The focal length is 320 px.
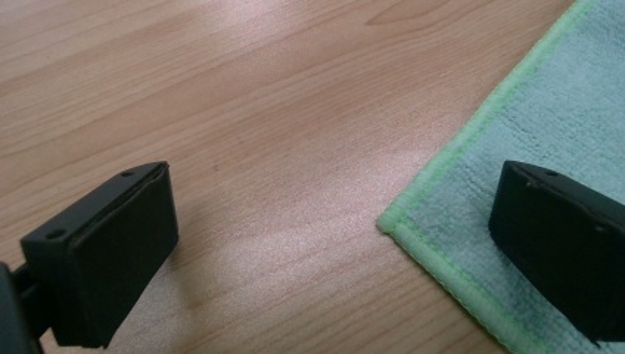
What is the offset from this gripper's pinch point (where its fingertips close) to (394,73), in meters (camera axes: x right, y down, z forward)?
(0.021, -0.046, 0.009)

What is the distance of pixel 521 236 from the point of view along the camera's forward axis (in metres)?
0.076

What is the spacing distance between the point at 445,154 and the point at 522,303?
4.8 cm

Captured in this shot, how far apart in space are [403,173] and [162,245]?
7.4cm

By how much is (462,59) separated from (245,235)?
0.105 m

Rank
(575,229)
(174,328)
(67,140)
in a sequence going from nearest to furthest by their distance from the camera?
(575,229), (174,328), (67,140)

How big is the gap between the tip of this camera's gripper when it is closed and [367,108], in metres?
0.033

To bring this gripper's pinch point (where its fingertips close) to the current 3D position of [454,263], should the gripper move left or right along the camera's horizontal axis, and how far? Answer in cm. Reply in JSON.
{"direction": "right", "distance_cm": 3.1}

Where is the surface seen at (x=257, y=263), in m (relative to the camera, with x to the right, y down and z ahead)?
(-0.016, 0.026, 0.094)

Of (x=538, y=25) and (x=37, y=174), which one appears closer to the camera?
(x=37, y=174)

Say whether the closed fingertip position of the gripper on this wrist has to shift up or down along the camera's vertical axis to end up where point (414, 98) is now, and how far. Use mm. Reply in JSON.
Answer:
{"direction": "up", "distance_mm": 35}

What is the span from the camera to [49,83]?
0.123 meters

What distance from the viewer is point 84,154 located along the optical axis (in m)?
0.110

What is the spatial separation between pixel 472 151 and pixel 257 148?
7.2 cm

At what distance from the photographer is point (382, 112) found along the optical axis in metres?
0.114

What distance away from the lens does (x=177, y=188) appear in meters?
0.104

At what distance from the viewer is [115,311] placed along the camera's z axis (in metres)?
0.063

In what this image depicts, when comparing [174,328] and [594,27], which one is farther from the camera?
[594,27]

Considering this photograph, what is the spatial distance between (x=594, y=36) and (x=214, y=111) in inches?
5.97

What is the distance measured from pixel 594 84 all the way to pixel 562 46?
0.065ft

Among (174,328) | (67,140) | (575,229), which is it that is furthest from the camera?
(67,140)

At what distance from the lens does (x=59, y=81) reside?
0.123 m

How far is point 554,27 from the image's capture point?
128mm

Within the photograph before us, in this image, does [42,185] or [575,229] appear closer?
[575,229]

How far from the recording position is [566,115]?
0.367 feet

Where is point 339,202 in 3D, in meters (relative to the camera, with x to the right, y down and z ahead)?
(0.009, 0.008, 0.101)

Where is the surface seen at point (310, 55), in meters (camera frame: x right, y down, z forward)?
(0.000, -0.048, 0.126)
